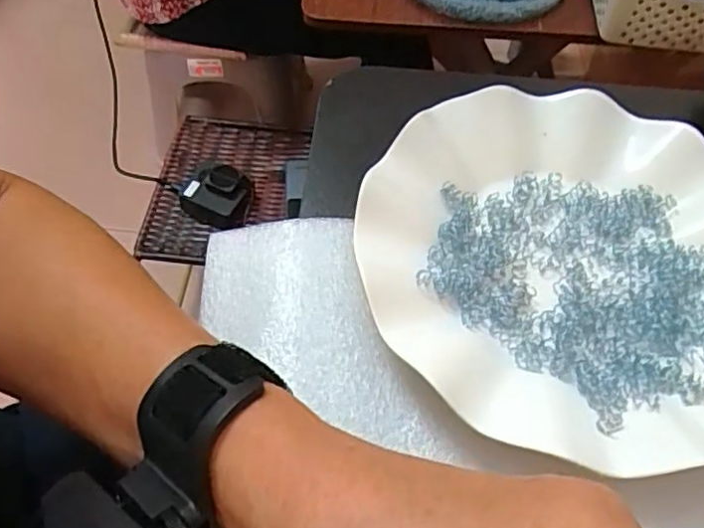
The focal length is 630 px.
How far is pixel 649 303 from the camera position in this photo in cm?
27.1

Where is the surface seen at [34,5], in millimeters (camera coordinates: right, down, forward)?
(-793, -644, 1482)

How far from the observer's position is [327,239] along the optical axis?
0.293 meters

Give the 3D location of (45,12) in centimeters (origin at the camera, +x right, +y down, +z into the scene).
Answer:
(-76.5, -62.7, 148.4)

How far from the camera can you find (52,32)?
5.004 ft

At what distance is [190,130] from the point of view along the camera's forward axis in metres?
0.895

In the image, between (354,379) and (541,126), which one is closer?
(354,379)

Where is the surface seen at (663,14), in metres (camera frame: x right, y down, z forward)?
(0.336, -0.271, 0.662)

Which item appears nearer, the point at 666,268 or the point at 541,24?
the point at 666,268

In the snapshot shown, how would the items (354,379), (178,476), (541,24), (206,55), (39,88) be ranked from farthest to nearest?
(39,88), (206,55), (541,24), (354,379), (178,476)

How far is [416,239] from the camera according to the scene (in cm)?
27.9

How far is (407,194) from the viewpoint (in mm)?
290

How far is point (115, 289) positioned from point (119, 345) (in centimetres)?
3.4

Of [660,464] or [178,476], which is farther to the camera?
[660,464]

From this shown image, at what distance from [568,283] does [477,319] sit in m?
0.046

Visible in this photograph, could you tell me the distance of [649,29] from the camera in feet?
2.230

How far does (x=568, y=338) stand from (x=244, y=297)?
141 millimetres

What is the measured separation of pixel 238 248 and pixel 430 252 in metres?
0.093

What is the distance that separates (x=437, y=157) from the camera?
308 mm

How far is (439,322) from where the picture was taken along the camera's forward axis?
0.260 metres

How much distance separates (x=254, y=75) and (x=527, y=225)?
2.741 feet

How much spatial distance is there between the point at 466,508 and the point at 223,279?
175 mm

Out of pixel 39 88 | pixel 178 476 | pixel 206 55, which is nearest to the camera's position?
pixel 178 476
